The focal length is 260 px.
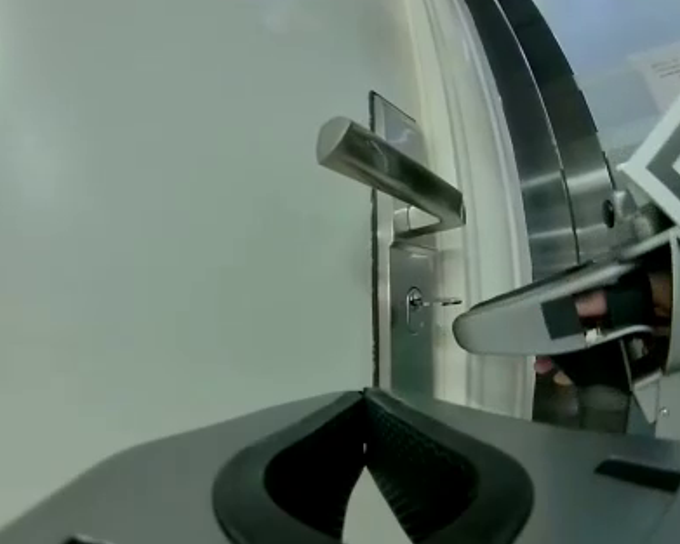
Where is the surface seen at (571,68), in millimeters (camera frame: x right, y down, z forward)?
(570, -511, 411)

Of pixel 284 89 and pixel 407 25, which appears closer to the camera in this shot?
pixel 284 89

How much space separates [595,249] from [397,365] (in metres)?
0.535

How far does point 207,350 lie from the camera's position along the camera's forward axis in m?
0.123

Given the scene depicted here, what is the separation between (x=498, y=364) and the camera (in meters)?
0.240

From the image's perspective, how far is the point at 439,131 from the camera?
257 mm

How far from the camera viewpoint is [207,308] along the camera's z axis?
125mm

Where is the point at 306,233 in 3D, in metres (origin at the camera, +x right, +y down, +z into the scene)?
(-0.021, -0.024, 0.166)

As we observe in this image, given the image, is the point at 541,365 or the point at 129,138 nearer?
the point at 129,138

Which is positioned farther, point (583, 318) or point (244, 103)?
point (244, 103)

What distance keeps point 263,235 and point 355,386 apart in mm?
119

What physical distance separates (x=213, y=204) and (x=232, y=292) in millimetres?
48

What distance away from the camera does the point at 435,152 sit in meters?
0.258

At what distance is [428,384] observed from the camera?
216mm

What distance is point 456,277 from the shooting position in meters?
0.233

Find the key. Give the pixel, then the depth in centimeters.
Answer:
(442, 303), 23.4 centimeters

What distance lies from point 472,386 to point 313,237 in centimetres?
20.0

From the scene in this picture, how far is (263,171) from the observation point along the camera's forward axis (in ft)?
0.493
